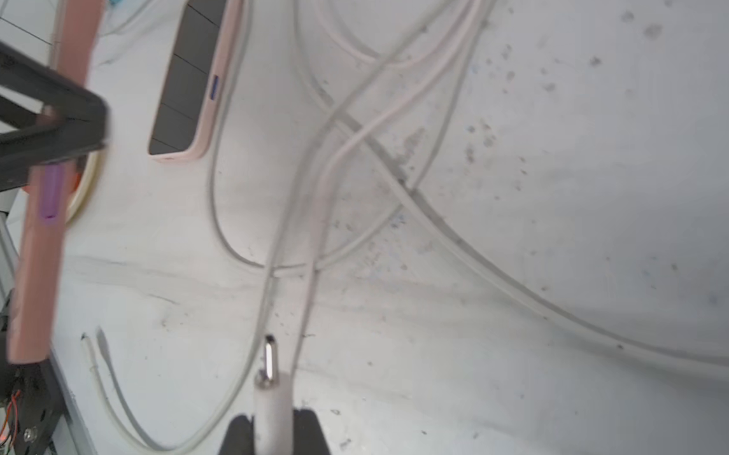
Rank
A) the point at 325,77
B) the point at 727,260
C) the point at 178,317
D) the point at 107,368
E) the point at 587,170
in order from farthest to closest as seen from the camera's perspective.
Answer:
1. the point at 107,368
2. the point at 178,317
3. the point at 325,77
4. the point at 587,170
5. the point at 727,260

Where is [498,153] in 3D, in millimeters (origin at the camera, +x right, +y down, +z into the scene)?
(55, -31, 198)

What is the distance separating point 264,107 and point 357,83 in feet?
0.259

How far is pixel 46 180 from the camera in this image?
114mm

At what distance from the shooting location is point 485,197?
0.196 metres

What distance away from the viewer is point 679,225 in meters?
0.164

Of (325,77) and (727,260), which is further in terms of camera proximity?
(325,77)

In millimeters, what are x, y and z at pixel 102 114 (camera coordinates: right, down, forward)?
(-86, -34, 124)

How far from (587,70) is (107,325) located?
0.356m

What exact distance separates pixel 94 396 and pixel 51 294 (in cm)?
25.5

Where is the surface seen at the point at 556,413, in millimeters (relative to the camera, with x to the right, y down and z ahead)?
(63, 58, 169)

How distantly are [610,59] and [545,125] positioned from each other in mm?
31

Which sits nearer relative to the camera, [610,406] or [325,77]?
[610,406]

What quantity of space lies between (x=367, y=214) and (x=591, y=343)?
0.102 meters

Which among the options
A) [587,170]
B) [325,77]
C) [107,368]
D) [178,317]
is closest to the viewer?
[587,170]

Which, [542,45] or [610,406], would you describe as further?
[542,45]

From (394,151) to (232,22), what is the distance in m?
0.188

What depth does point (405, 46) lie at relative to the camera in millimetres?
234

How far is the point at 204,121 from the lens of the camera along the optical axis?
0.987ft

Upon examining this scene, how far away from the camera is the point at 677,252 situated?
0.533 feet

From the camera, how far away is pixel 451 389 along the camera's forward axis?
0.187 m

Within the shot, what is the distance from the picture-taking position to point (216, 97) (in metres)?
0.308

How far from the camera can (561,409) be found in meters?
0.168
